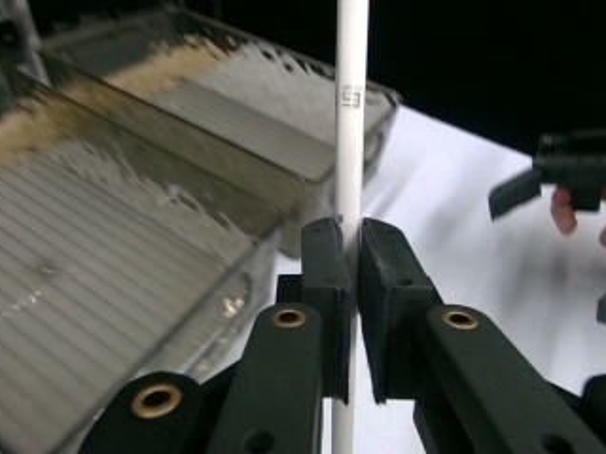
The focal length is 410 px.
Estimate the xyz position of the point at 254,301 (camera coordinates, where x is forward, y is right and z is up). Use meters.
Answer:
(0.252, -0.029, -0.046)

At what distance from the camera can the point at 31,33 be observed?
1448 mm

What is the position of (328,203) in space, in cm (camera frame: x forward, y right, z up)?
(29.6, 1.9, 1.7)

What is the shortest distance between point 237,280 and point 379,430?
0.12 metres

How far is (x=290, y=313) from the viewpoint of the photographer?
2.78 inches

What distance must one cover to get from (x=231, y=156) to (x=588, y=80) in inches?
28.83

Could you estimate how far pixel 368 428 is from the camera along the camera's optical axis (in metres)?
0.23

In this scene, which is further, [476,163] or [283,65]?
[476,163]

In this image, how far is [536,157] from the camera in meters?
0.28

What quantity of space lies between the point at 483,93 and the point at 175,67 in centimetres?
62.2

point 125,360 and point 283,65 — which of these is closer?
point 125,360

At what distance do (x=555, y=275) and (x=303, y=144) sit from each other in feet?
0.83

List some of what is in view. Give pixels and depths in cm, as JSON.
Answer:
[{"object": "stick", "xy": [351, 114], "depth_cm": 9.7}]

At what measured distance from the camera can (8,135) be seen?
0.33 metres

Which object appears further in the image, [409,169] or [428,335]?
[409,169]

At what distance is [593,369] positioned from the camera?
27.7cm

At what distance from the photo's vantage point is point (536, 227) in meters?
0.37

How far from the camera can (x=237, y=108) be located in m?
0.44
